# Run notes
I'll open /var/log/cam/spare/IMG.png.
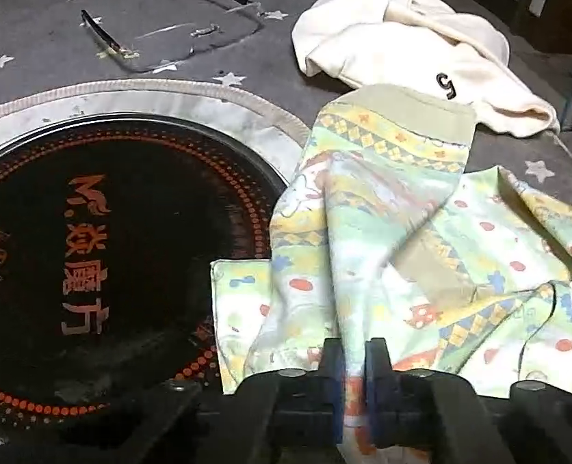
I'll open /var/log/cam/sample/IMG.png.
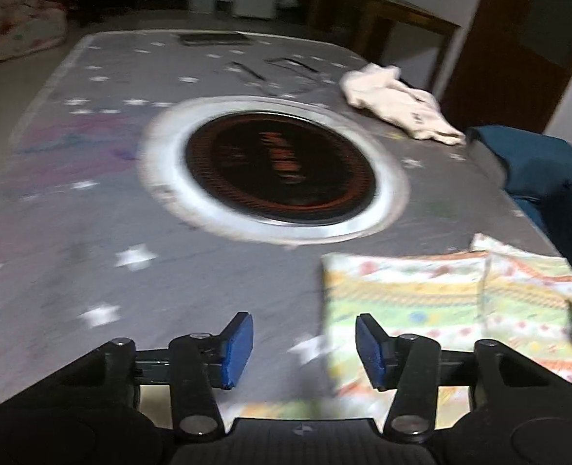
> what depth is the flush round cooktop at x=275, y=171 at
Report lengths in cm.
40.3
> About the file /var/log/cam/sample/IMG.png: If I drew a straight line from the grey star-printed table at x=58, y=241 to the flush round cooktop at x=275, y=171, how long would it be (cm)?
24.2
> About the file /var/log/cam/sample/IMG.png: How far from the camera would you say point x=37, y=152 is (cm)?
34.5
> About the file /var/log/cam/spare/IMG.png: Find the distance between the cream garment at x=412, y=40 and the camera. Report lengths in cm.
35.7
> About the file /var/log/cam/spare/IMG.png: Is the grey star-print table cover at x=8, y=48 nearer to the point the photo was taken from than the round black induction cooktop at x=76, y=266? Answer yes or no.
no
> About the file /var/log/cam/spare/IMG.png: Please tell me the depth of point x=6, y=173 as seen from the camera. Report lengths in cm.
29.5
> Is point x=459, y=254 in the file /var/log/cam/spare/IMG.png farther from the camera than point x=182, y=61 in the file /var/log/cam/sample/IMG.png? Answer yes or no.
no
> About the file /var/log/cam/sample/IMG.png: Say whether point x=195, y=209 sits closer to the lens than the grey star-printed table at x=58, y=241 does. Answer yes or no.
no
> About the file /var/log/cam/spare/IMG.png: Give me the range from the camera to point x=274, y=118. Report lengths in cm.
34.4
